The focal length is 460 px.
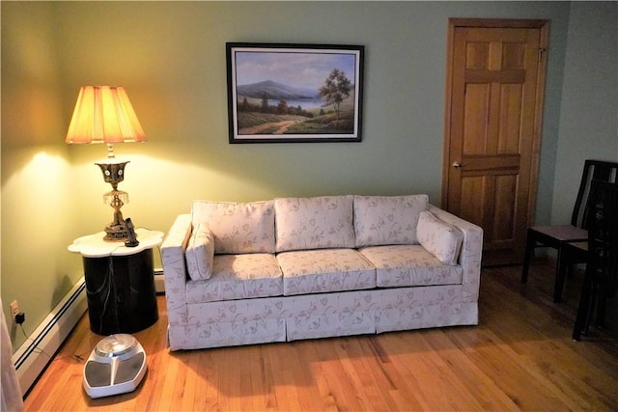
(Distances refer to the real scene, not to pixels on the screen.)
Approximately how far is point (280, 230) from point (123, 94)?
1.34m

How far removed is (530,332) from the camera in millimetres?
2871

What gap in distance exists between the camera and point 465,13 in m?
3.55

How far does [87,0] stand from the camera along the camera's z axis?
10.2ft

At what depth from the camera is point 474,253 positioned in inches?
113

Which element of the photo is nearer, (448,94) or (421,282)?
(421,282)

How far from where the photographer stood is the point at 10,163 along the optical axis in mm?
2350

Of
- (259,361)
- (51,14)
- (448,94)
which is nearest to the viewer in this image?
(259,361)

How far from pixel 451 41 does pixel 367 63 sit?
69 centimetres

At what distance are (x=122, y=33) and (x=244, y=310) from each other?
2.10 meters

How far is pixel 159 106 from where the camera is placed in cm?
331

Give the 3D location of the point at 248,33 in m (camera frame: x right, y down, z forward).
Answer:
(-0.44, -1.26, 3.31)

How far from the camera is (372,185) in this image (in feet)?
12.1

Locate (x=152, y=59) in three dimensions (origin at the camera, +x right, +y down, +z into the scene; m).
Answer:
(-1.12, -1.05, 3.24)

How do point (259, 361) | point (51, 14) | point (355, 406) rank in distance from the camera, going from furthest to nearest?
point (51, 14) > point (259, 361) > point (355, 406)

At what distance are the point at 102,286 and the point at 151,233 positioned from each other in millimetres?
465

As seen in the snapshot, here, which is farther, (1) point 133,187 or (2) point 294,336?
(1) point 133,187

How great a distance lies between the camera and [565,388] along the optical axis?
7.51 feet

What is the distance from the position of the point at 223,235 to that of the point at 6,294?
1.26 metres

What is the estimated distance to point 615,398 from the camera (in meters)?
2.20

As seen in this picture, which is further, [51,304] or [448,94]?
[448,94]

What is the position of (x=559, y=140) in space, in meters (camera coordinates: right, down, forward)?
(2.14, -0.56, 3.88)

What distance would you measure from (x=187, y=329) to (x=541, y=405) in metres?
1.89
